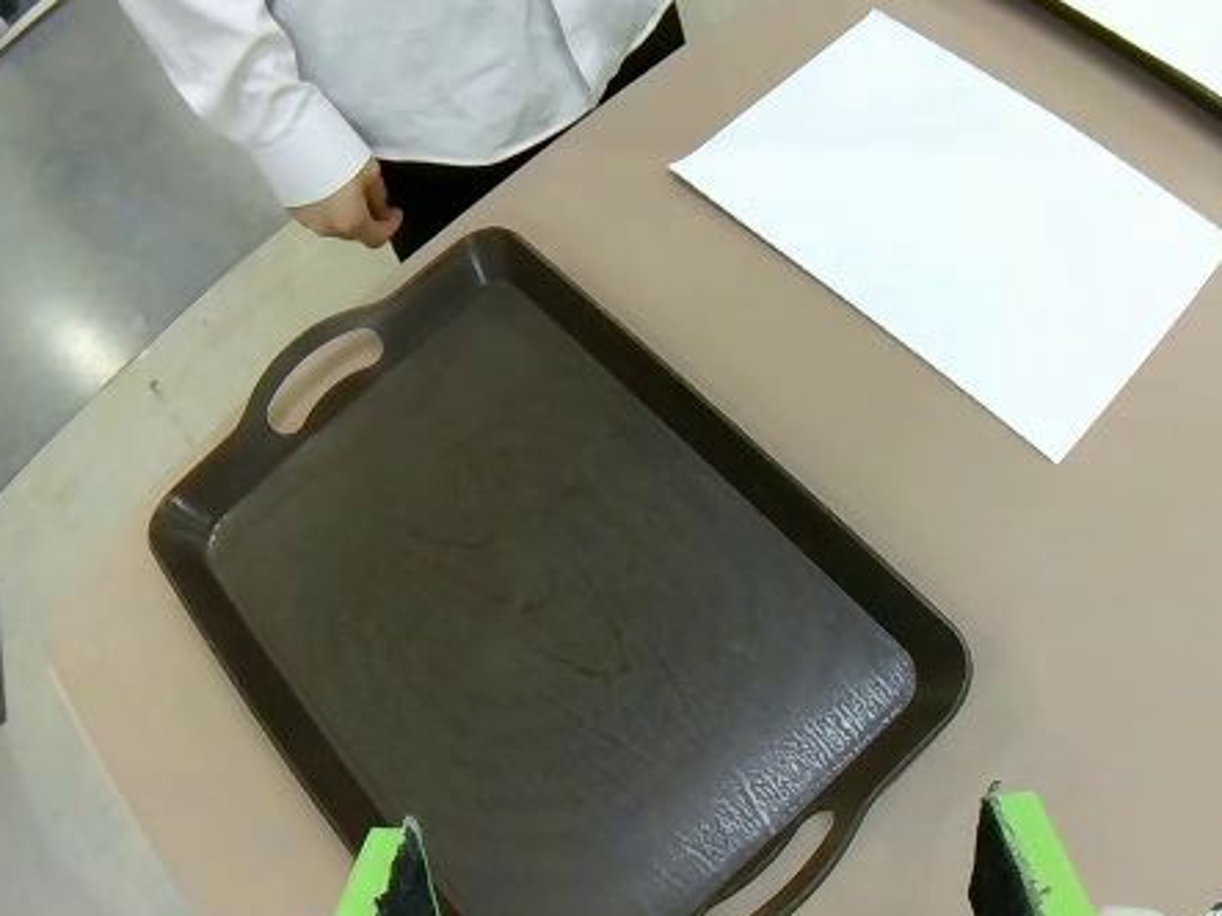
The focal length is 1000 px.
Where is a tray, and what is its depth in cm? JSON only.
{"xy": [522, 605], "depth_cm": 52.0}
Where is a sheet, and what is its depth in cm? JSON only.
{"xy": [975, 224], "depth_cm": 57.0}
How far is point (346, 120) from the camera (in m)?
0.731
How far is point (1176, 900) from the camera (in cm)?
42.0
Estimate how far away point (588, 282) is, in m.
0.591
